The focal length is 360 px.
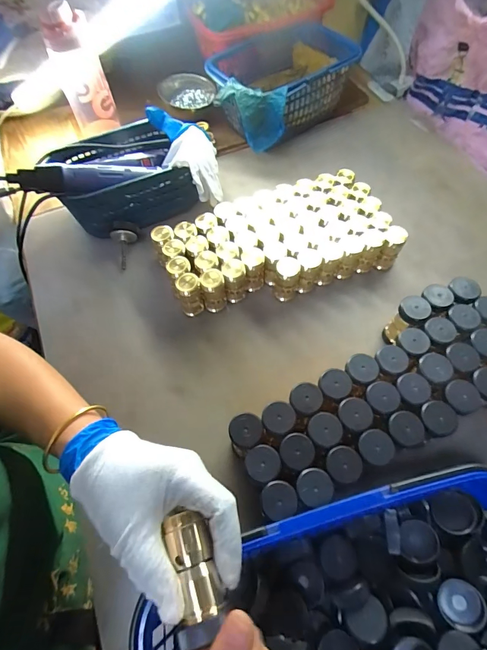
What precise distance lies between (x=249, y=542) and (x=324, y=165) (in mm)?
583

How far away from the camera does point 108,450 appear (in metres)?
0.255

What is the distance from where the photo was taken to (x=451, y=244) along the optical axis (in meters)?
0.550

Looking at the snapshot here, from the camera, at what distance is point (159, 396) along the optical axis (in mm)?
451

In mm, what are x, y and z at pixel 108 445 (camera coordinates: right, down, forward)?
(-98, 87, 260)

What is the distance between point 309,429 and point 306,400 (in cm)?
2.9

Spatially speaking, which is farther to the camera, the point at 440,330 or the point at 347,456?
the point at 440,330

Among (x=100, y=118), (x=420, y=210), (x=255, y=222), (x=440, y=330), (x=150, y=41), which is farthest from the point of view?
(x=150, y=41)

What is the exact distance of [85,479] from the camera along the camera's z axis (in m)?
0.243

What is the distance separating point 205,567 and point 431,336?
1.069ft

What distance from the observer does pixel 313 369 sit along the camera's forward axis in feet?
1.480

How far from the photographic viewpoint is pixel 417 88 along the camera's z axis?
71.6 cm

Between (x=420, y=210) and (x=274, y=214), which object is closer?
(x=274, y=214)

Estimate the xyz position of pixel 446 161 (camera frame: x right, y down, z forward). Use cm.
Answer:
(35.7, -28.7, 62.8)

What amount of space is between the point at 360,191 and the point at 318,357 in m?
0.264

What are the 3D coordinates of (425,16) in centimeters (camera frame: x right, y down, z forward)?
(34.7, -58.7, 68.1)

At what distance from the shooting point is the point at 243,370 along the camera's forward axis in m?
0.456

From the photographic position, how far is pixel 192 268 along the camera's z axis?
0.483 m

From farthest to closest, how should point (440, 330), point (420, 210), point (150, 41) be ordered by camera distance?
point (150, 41) > point (420, 210) > point (440, 330)

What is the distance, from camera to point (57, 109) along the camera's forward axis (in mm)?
679

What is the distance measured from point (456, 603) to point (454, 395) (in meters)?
0.178

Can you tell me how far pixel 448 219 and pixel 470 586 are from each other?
497 millimetres

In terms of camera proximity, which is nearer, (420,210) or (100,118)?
(420,210)
